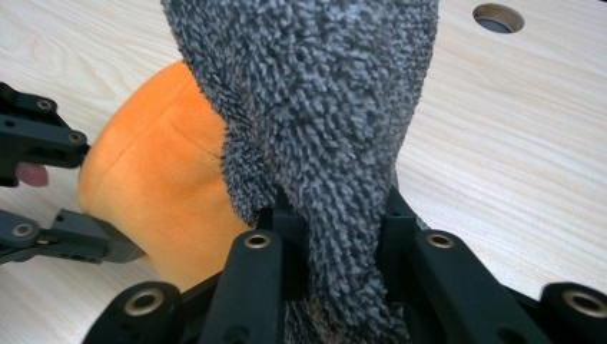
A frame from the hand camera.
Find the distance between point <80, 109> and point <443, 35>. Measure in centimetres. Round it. 33 cm
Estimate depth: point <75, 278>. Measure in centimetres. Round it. 19 cm
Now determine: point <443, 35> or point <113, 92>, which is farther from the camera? point <443, 35>
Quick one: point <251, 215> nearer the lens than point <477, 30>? yes
